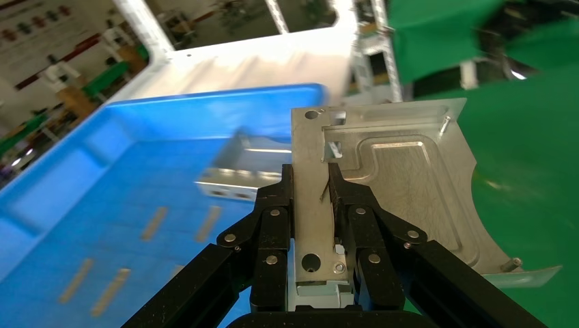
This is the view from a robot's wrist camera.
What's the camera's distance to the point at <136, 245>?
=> About 33.6 centimetres.
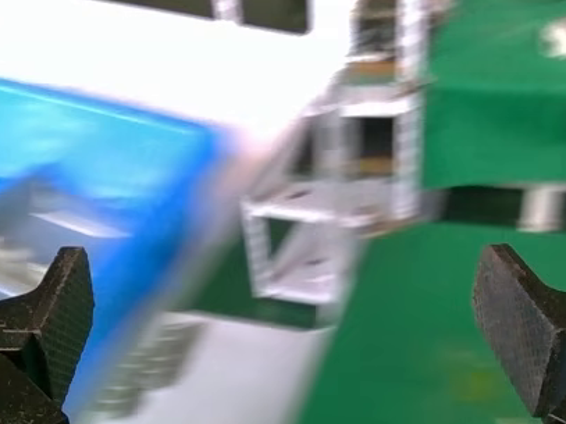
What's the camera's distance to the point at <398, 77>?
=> About 145.0 centimetres.
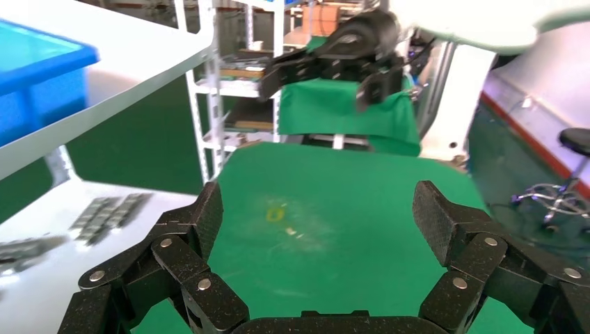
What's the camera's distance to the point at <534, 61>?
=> About 279.1 centimetres.
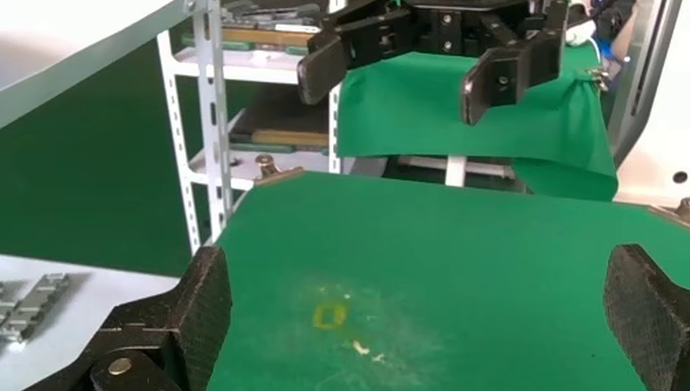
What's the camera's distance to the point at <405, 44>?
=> About 38.5 centimetres.
